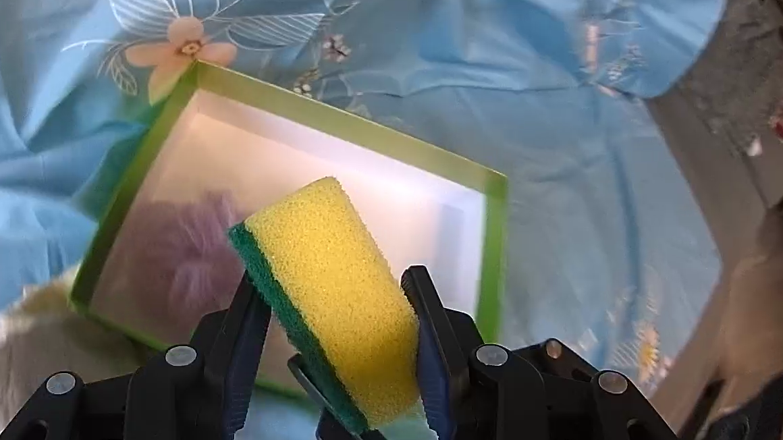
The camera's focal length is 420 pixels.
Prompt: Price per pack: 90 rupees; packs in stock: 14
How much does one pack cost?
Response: One pack costs 90 rupees.

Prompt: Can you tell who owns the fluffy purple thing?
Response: No, I can't tell who owns it from a photo.

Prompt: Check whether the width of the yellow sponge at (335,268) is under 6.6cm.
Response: Yes.

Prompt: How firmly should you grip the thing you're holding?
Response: Grip it gently but securely, since it's soft and will squash if squeezed hard.

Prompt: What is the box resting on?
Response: It's resting on a light blue fabric with a floral pattern.

